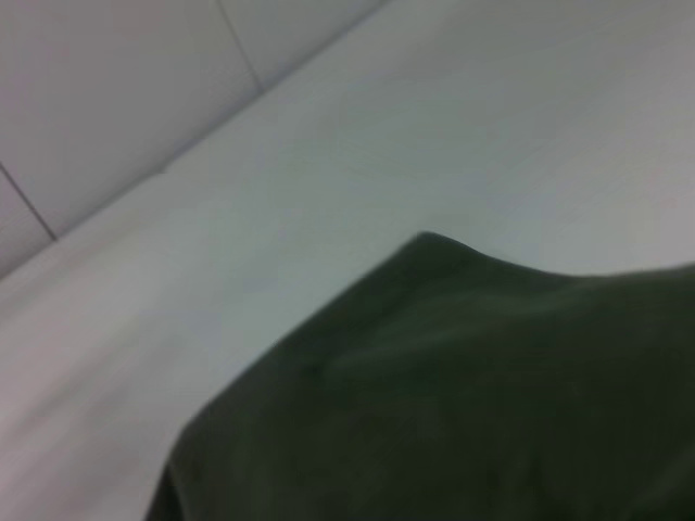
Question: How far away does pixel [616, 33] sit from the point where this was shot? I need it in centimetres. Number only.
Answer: 63.9

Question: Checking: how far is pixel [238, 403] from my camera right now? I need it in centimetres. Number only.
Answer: 39.3

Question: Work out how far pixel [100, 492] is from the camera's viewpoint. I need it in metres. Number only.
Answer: 0.386

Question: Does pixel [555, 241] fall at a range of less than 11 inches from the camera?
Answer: No.

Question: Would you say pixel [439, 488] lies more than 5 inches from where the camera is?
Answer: Yes.

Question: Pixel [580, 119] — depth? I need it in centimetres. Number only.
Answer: 52.0

